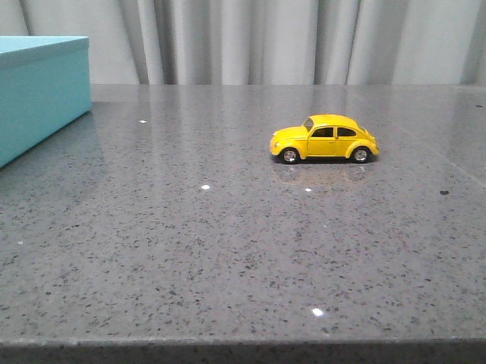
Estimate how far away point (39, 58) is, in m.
0.395
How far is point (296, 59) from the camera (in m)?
0.733
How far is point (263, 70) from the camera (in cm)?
80.0
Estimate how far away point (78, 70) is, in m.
0.498
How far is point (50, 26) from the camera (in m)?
0.733
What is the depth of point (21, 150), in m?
0.371
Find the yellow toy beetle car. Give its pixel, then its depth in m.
(328, 134), 0.354 m
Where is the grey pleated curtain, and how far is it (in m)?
(133, 42), 0.789 m
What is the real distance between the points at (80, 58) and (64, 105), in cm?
8.3
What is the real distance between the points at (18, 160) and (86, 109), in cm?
18.7
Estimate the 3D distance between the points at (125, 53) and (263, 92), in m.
0.293
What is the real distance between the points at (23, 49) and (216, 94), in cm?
41.9
